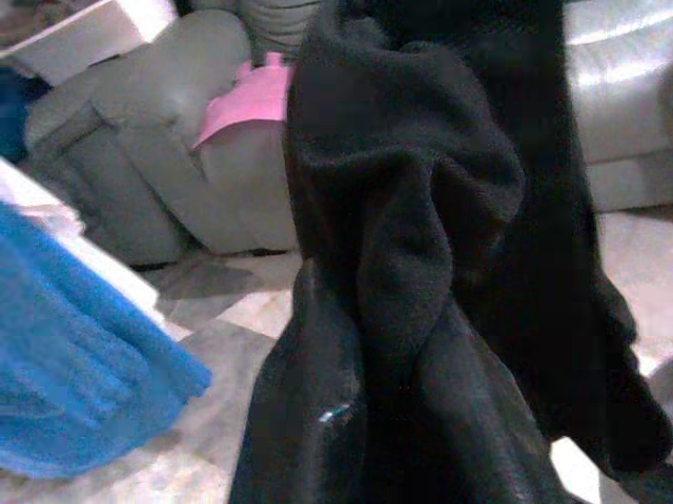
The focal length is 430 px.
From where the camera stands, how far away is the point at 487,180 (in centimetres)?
7.7

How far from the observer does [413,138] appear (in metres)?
0.075

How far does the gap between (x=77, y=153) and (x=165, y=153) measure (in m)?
0.232

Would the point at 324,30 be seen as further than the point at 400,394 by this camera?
Yes

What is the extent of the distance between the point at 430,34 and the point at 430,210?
4.9 cm

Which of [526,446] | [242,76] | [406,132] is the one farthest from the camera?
[242,76]

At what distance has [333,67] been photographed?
0.269ft

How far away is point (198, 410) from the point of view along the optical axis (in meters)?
0.959

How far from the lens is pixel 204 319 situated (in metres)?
1.135

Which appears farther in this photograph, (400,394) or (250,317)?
(250,317)

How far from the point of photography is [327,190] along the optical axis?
3.00 inches

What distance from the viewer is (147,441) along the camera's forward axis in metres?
0.871

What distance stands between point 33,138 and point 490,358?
1197 millimetres

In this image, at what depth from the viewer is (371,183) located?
71 millimetres

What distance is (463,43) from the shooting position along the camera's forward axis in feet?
0.295

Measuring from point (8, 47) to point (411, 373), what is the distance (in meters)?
1.305

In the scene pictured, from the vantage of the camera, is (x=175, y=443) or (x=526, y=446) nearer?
(x=526, y=446)

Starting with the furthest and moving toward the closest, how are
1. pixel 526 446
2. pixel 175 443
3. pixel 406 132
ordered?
1. pixel 175 443
2. pixel 406 132
3. pixel 526 446

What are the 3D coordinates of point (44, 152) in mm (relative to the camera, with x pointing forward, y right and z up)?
(991, -694, 240)

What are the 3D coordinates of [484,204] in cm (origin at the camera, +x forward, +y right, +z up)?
(7.6, 2.6, 0.9)

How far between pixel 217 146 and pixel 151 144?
16.4cm

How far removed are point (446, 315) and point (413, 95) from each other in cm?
4.0

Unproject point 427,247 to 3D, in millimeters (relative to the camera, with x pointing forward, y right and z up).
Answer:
(64, 14, 1)
